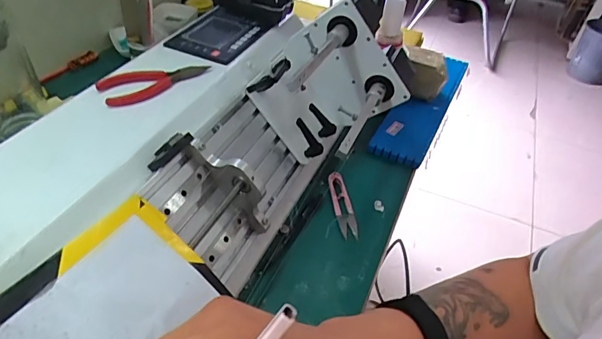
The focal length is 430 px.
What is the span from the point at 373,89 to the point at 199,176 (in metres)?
0.234

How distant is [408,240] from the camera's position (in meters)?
1.533

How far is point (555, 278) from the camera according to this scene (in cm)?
35.7

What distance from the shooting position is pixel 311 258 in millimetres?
483

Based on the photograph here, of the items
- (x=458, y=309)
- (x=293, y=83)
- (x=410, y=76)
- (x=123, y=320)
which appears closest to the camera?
(x=123, y=320)

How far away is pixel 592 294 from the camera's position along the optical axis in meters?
0.316

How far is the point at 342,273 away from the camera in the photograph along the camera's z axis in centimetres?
47.2

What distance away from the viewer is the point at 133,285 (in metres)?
0.314

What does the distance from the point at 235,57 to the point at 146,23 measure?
17.5 centimetres

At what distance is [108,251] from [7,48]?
37.2 centimetres

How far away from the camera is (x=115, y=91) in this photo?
459 mm

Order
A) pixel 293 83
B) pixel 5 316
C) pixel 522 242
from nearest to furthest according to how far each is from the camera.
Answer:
1. pixel 5 316
2. pixel 293 83
3. pixel 522 242

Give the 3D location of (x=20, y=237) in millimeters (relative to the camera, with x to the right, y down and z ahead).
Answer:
(-210, 51, 325)

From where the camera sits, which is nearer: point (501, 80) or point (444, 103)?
point (444, 103)

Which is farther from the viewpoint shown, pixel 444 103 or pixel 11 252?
pixel 444 103

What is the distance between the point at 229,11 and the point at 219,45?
0.082 meters

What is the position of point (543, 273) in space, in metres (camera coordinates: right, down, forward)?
(0.209, 0.089, 0.374)

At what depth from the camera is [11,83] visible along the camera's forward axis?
1.845 feet

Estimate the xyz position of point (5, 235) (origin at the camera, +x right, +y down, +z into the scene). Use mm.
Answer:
(-222, 49, 326)

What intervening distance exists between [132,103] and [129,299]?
225 mm

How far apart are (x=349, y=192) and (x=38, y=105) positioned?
1.468 ft

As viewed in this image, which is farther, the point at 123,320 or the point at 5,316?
the point at 123,320

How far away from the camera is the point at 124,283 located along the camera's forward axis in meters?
0.312
